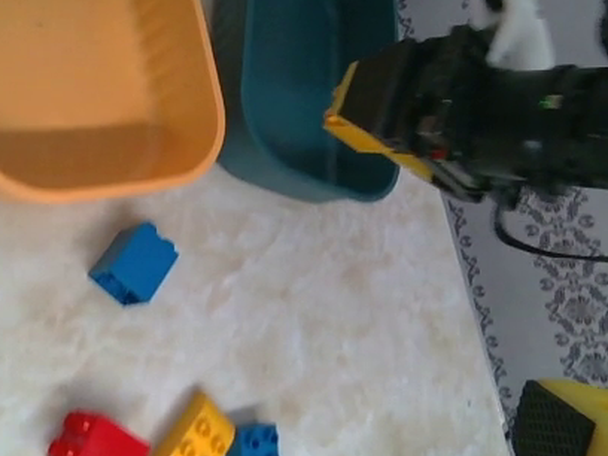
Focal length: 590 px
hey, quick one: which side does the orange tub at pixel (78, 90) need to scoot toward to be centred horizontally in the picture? right
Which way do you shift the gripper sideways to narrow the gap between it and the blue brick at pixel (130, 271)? left
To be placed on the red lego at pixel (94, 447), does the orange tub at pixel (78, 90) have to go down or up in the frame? down
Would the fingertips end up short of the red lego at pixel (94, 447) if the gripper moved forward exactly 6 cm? yes
